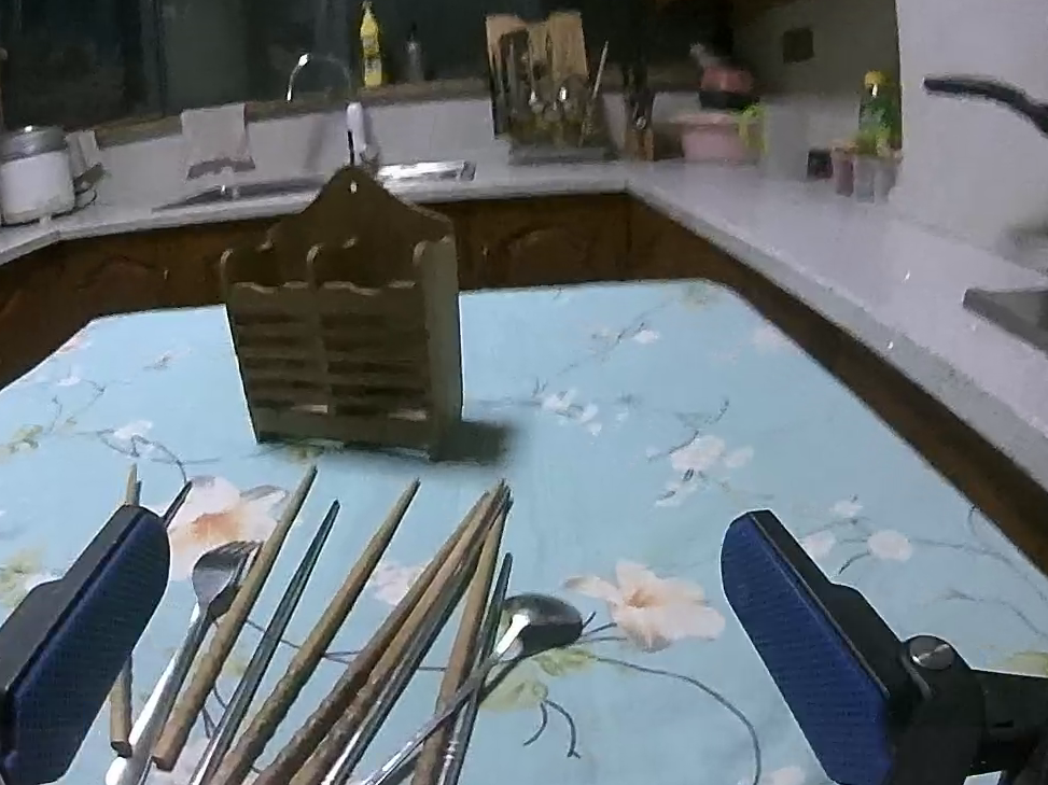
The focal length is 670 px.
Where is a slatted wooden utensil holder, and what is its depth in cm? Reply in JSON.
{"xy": [340, 307], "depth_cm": 41.1}
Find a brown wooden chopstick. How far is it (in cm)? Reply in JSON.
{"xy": [305, 662], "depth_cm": 25.5}
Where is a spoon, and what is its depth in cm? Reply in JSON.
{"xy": [538, 624], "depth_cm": 27.1}
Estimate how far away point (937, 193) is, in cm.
71.8
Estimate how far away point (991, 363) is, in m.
0.336
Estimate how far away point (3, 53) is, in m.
2.045
